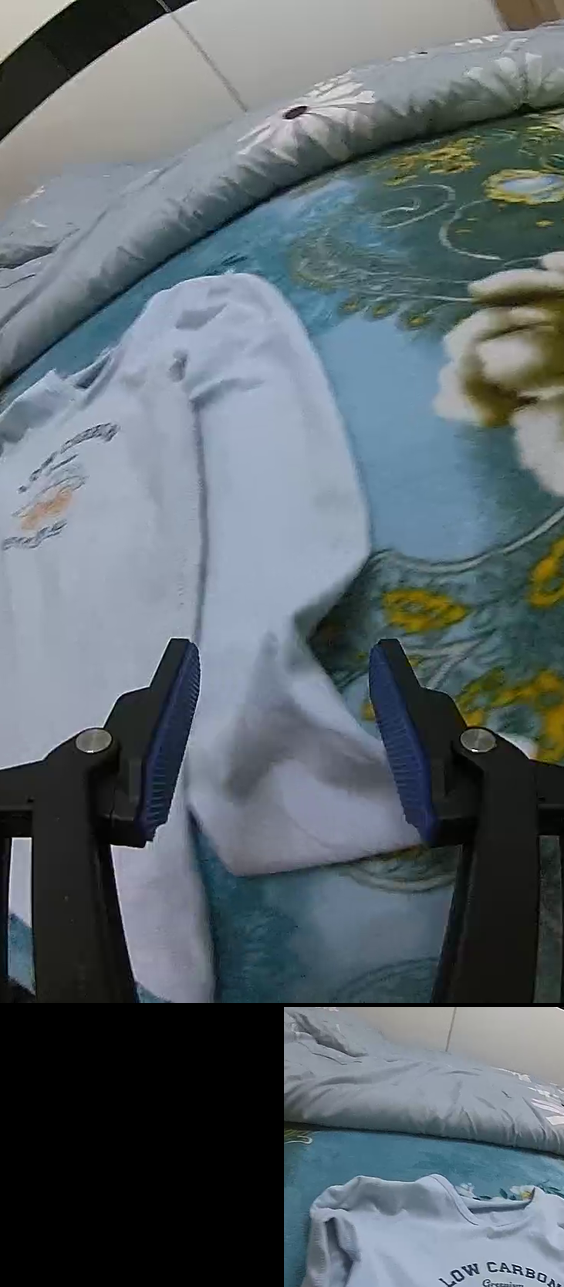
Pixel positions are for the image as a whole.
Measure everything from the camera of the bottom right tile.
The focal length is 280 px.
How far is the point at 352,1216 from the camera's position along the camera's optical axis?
0.291 m

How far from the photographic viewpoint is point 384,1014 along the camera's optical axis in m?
1.562

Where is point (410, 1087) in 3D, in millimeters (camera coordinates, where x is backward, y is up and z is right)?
(-597, 129, -26)

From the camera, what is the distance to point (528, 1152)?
55.7cm

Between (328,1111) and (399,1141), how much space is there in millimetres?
139

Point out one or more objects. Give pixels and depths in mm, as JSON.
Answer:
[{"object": "light blue long-sleeved shirt", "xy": [439, 1241], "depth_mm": 283}, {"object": "blue daisy duvet", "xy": [366, 1079], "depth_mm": 579}]

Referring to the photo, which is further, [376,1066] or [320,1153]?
[376,1066]

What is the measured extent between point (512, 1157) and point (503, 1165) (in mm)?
50

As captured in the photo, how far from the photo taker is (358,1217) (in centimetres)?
29.2

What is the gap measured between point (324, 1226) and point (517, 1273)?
196mm

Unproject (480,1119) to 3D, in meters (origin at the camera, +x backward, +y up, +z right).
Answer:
(-0.534, 0.055, 0.105)

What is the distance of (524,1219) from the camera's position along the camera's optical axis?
351mm

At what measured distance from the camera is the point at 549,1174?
492mm

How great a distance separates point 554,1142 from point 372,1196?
0.415 m

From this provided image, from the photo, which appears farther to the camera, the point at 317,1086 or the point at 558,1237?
the point at 317,1086

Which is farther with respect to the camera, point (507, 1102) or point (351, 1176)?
point (507, 1102)

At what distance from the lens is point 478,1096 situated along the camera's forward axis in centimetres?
61.9

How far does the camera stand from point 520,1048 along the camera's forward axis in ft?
5.542
